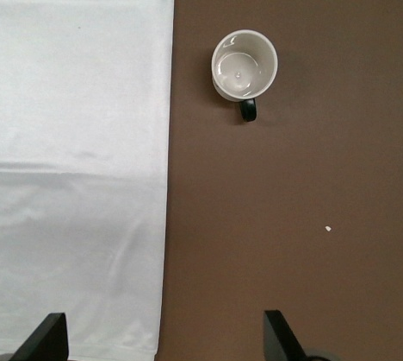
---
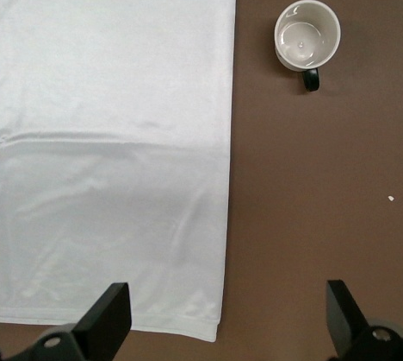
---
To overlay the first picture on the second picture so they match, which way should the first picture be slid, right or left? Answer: right
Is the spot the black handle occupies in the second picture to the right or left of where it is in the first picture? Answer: right
